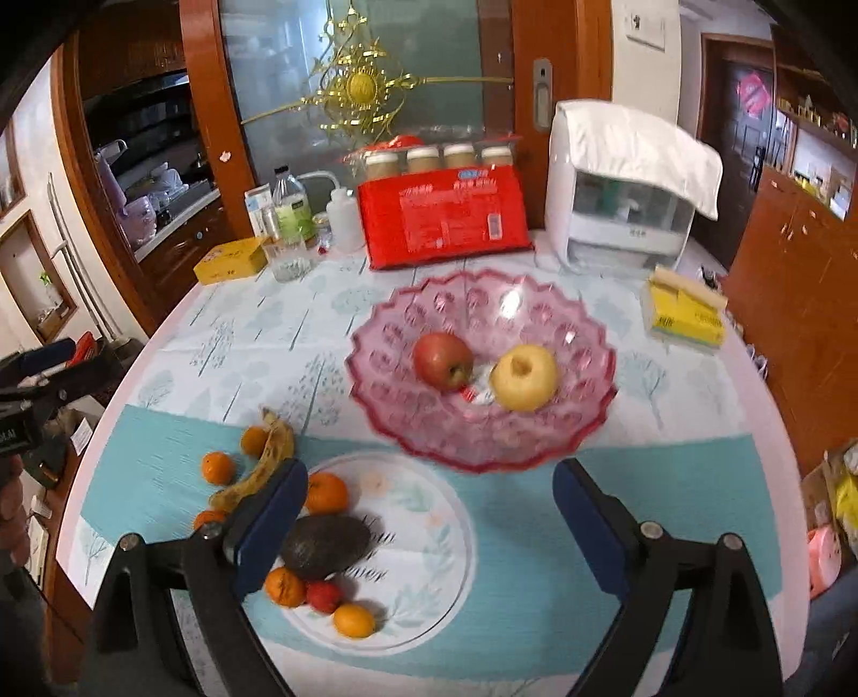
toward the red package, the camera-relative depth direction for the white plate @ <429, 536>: farther
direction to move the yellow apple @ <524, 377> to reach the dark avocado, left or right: left
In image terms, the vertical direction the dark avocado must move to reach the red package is up.
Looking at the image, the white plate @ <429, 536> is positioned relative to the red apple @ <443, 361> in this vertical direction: down.
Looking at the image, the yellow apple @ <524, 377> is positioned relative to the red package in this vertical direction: down.
